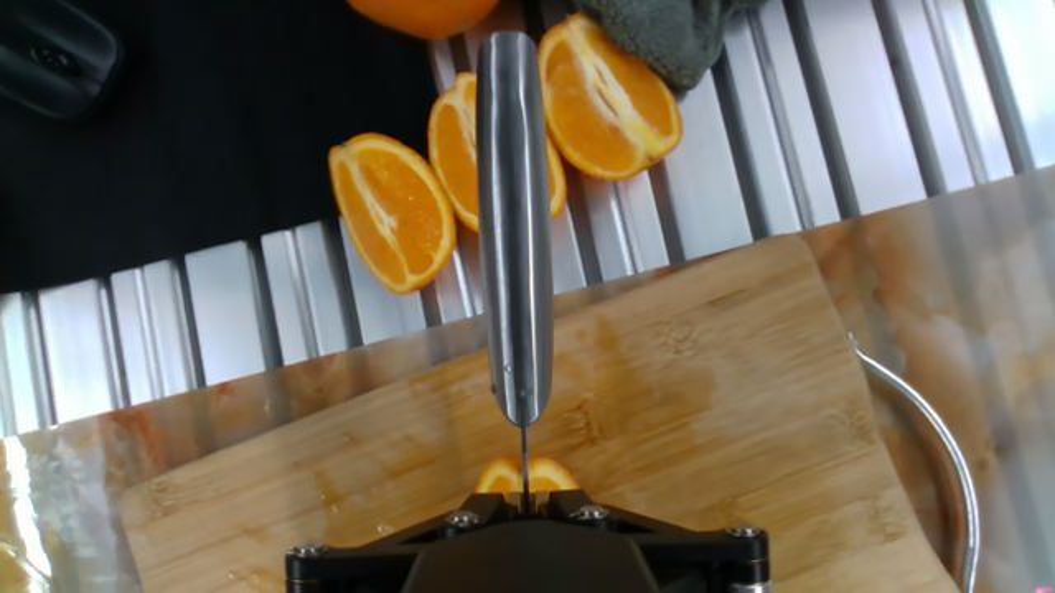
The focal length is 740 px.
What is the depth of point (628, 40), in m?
0.328
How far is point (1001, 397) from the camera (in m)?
0.332
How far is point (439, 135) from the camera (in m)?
0.340
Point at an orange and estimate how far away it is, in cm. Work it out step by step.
Location: (614, 116)
Edge pixels: (540, 46), (655, 162)
Apparent size = √((655 − 540)² + (162 − 46)²) = 163 px
True size ≈ 7.4 cm
Depth = focal length × true size / apparent size = 740 × 7.4 / 163 = 33.6 cm
